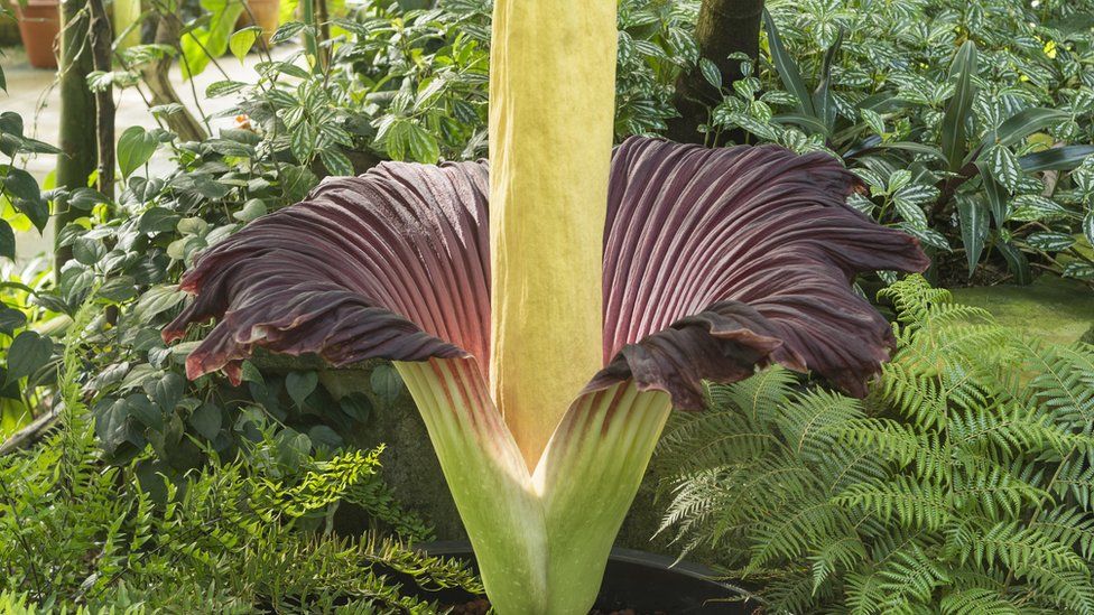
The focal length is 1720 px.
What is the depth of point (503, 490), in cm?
216.9
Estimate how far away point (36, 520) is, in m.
2.357
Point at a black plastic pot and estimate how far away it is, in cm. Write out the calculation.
Location: (629, 585)
Endpoints: (404, 588), (757, 605)
Apparent size = sqrt((757 - 404)^2 + (605 - 588)^2) = 353 px
Actual size: about 53.8 cm
Distance = focal length * actual size / apparent size = 1720 * 53.8 / 353 = 262.1 cm
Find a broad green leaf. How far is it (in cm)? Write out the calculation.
Location: (958, 104)
Endpoints: (949, 169), (969, 40)
Apparent size = sqrt((969 - 949)^2 + (169 - 40)^2) = 131 px
Actual size: about 24.6 cm
Distance = focal length * actual size / apparent size = 1720 * 24.6 / 131 = 323.0 cm
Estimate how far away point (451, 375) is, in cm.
214.8
